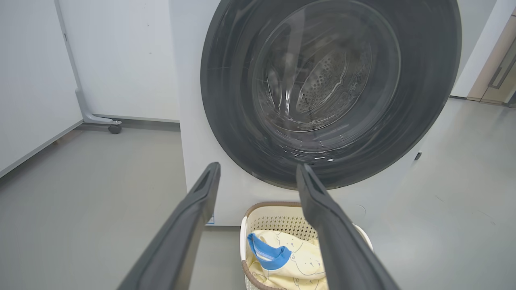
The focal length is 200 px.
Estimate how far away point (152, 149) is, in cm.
92.4
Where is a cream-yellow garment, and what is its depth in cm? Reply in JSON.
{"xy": [300, 275], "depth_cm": 42.7}
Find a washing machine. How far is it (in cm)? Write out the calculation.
Pixel: (316, 79)
Edges: (180, 113), (439, 113)
Span in pixels = 439 − 180 = 259 px
Physical span ≈ 51.2 cm
Distance = focal length × physical span ÷ span in pixels = 200 × 51.2 ÷ 259 = 39.5 cm
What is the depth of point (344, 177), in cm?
45.7
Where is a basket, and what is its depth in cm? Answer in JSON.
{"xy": [278, 216], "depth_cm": 54.7}
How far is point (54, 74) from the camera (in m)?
0.770
